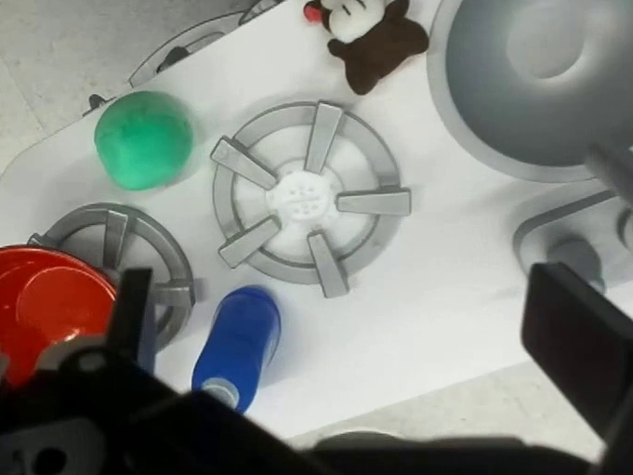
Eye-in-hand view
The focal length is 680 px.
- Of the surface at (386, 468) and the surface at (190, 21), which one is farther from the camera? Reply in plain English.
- Looks like the surface at (190, 21).
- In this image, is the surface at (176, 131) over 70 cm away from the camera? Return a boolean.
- False
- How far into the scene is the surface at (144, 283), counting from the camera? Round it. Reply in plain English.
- It's roughly 14 cm from the lens.
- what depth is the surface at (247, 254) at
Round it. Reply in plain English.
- That's 50 cm.
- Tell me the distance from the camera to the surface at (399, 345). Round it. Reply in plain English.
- 53 cm or so.
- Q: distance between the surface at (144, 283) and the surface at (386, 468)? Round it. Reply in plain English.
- Roughly 7 cm in a straight line.
